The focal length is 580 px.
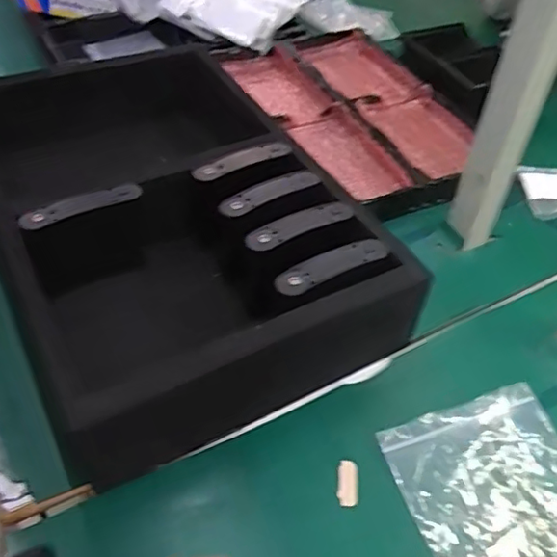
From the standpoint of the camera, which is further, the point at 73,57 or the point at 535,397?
the point at 73,57

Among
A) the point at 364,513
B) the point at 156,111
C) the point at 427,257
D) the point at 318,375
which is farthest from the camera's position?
the point at 156,111

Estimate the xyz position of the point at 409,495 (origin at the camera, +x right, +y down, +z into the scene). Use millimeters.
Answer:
(121, 201, 540)

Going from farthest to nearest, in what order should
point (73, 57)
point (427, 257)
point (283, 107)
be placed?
point (73, 57) > point (283, 107) > point (427, 257)

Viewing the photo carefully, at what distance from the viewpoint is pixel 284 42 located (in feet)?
3.739

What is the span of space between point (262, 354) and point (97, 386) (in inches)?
5.51

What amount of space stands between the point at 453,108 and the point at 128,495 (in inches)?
31.83

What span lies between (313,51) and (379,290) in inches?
29.81

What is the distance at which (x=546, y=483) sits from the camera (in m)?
0.564

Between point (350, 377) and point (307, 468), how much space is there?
119 mm

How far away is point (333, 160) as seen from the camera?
93.4 centimetres

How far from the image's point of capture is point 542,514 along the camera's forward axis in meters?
0.541

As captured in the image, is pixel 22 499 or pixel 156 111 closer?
pixel 22 499

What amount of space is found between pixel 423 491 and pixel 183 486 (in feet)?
0.729

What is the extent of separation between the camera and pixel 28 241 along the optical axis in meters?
0.594

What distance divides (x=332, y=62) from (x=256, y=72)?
0.155 m

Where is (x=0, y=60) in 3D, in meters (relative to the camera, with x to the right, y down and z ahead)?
(-0.579, -0.455, 1.215)

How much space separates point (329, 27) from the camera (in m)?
1.244

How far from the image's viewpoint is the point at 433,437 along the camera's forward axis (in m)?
0.573

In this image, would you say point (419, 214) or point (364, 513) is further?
point (419, 214)

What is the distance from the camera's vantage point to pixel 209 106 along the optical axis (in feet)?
3.009

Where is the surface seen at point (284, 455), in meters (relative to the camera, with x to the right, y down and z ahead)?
(0.006, 0.169, 0.557)

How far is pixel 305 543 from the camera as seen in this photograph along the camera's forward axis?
1.699 ft
